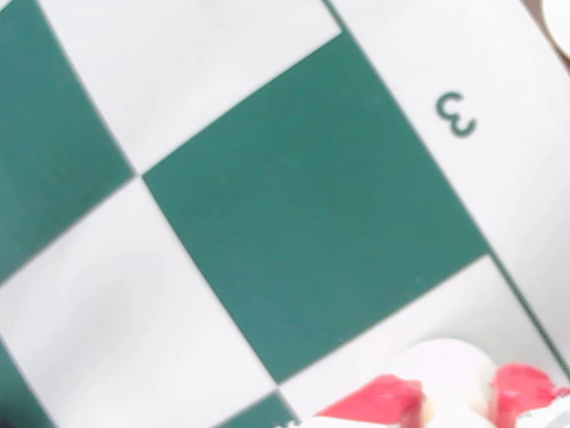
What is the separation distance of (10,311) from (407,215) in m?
0.064

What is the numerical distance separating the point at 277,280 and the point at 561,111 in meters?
0.045

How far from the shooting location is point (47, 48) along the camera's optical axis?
12.0 centimetres

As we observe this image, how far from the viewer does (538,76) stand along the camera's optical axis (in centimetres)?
10.7

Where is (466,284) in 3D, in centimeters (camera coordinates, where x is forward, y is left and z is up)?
(11.1, -2.4, -1.0)

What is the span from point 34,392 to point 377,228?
6.1cm

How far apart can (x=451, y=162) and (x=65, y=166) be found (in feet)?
0.185

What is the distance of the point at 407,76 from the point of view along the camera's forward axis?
111 mm

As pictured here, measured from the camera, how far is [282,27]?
0.113 meters

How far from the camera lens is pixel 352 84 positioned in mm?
112

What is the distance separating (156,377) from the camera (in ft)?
0.397

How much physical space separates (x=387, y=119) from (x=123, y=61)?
0.129 ft

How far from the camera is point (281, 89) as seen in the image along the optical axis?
0.114 meters

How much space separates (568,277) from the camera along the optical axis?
0.356ft

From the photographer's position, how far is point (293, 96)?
0.373 ft

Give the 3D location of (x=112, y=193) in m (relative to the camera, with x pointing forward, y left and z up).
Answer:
(0.120, 0.025, 0.003)

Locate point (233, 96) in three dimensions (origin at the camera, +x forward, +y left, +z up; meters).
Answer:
(0.115, 0.007, 0.016)
